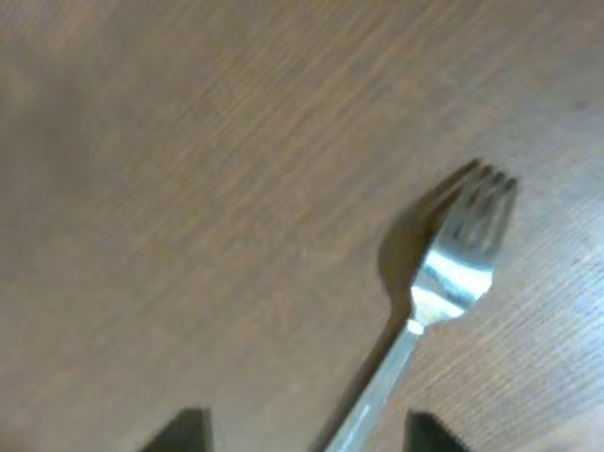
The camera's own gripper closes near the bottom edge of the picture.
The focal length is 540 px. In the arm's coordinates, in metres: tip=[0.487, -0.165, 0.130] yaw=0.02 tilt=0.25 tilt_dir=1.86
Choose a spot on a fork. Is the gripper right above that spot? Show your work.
Fork: pixel (456, 271)
Where the gripper would land: (325, 262)
Offset right in the image ~ 0.052 m
Offset up in the image ~ 0.001 m
Image right, in the arm's axes = (cos(yaw), sin(yaw)) = (cos(0.02), sin(0.02)) = (1.000, 0.020)
Image up, in the arm's axes = (-sin(yaw), cos(yaw)) = (-0.020, 1.000)
Move = offset right * image right + offset up * image up = 0.052 * (1.000, 0.020) + 0.001 * (-0.020, 1.000) = (0.052, 0.002) m
Goal = tip + move = (0.487, -0.165) + (0.052, 0.002) = (0.539, -0.163) m
Length of the move = sqrt(0.052**2 + 0.002**2) = 0.052 m
Lined up (within 0.02 m)? 0.052 >= 0.02, so no
